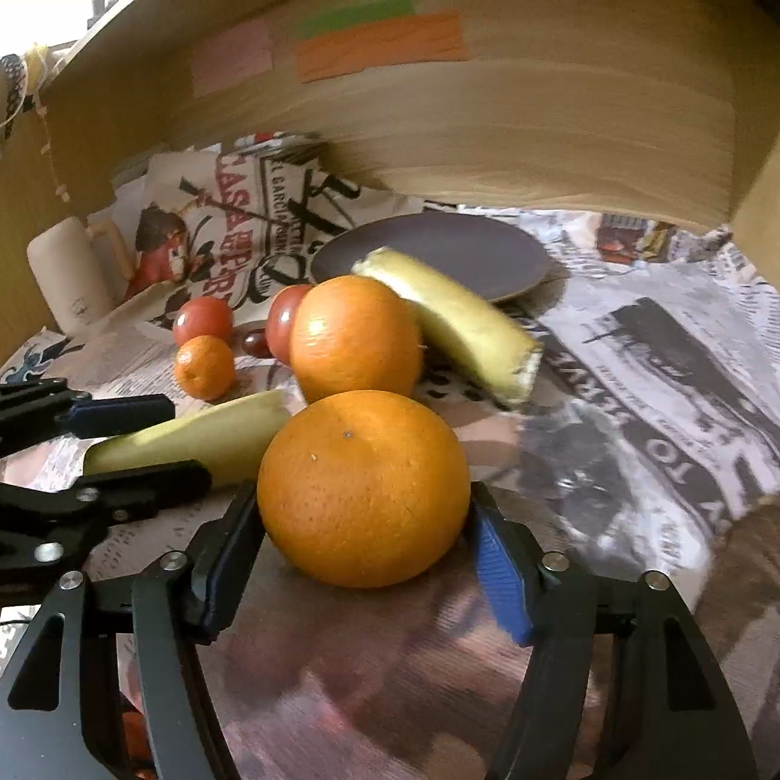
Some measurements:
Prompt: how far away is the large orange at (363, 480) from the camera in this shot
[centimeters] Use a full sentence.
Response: From the viewpoint of this photo, the large orange at (363, 480) is 8.6 centimeters away.

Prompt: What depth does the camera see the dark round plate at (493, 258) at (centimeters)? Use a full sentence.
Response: The dark round plate at (493, 258) sits 27.9 centimeters from the camera.

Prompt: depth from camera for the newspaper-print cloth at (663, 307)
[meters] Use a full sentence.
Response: The z-distance from the camera to the newspaper-print cloth at (663, 307) is 0.210 meters.

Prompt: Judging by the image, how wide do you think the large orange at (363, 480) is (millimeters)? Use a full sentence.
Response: The physical width of the large orange at (363, 480) comes out to 58 millimeters.

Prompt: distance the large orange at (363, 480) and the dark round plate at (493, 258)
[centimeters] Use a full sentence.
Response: Taking depth into account, the large orange at (363, 480) and the dark round plate at (493, 258) are 25.9 centimeters apart.

